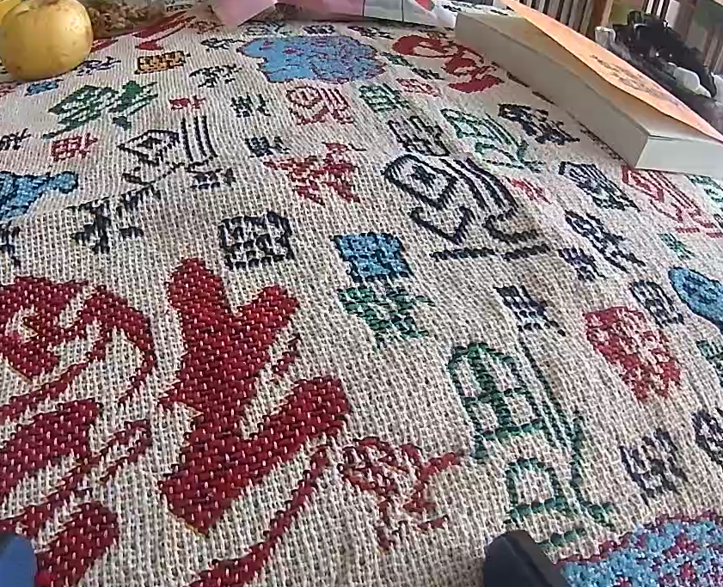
Measured from the camera, the closer of the spot at x=412, y=69 and the spot at x=61, y=201 is the spot at x=61, y=201.
The range from the camera to the spot at x=189, y=27 is 35 centimeters.
From where the picture was taken, the spot at x=226, y=111 is about 24 centimeters away.
The depth of the spot at x=503, y=372 is 15 centimeters.
Of the spot at x=468, y=135 and the spot at x=410, y=535, the lower depth value goes to the spot at x=410, y=535.
